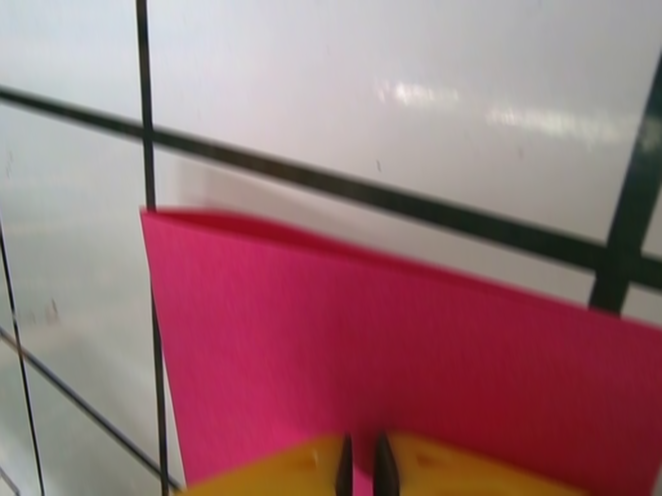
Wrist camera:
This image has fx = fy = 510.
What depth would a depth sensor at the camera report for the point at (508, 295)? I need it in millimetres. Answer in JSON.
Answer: {"value_mm": 69}
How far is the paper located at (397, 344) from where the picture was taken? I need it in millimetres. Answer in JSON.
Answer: {"value_mm": 83}
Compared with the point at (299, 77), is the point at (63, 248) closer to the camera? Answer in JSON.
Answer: {"value": false}
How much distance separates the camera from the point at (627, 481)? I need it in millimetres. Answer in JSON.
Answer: {"value_mm": 64}
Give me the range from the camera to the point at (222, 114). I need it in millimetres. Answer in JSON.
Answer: {"value_mm": 100}
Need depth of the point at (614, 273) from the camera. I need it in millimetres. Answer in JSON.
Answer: {"value_mm": 60}
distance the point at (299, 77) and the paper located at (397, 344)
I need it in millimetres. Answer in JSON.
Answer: {"value_mm": 47}
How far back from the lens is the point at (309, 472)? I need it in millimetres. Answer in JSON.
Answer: {"value_mm": 73}
